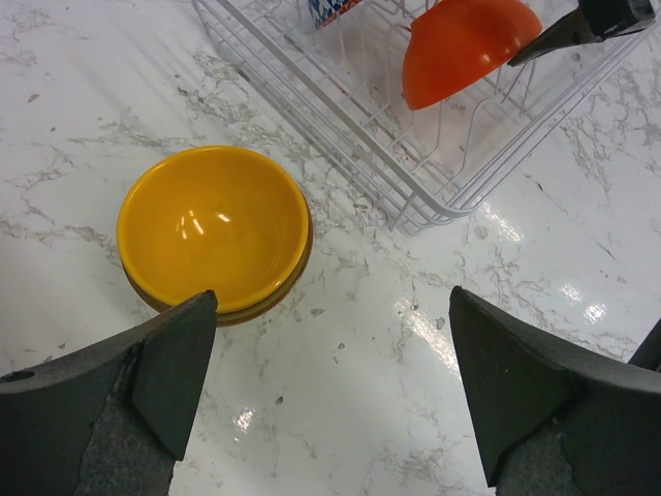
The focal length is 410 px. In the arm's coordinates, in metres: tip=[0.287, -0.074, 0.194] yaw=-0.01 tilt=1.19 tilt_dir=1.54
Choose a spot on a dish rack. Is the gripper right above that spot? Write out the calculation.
Dish rack: pixel (428, 164)
Where the gripper would land: (320, 343)
Error right in the image ≈ 0.100 m
Error up in the image ≈ 0.165 m
Image right, in the arm's axes = (cos(yaw), sin(yaw)) = (cos(-0.01), sin(-0.01)) = (1.000, -0.010)
Image up, in the arm's axes = (-sin(yaw), cos(yaw)) = (0.010, 1.000)
Move = error right · image right + error up · image up = 0.100 · (1.000, -0.010) + 0.165 · (0.010, 1.000) = (0.102, 0.164) m
Target = tip + move = (0.287, -0.074) + (0.102, 0.164) = (0.389, 0.090) m
Length of the move = √(0.102² + 0.164²) = 0.193 m
Lined up (within 0.02 m)? 0.193 ≥ 0.02, so no
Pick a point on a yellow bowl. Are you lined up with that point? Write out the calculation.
Yellow bowl: pixel (214, 217)
Where the gripper would land: (320, 343)
Error right in the image ≈ -0.074 m
Error up in the image ≈ 0.077 m
Image right, in the arm's axes = (cos(yaw), sin(yaw)) = (cos(-0.01), sin(-0.01)) = (1.000, -0.010)
Image up, in the arm's axes = (-sin(yaw), cos(yaw)) = (0.010, 1.000)
Move = error right · image right + error up · image up = -0.074 · (1.000, -0.010) + 0.077 · (0.010, 1.000) = (-0.073, 0.078) m
Target = tip + move = (0.287, -0.074) + (-0.073, 0.078) = (0.214, 0.004) m
Length of the move = √((-0.073)² + 0.078²) = 0.107 m
Lined up (within 0.02 m)? 0.107 ≥ 0.02, so no
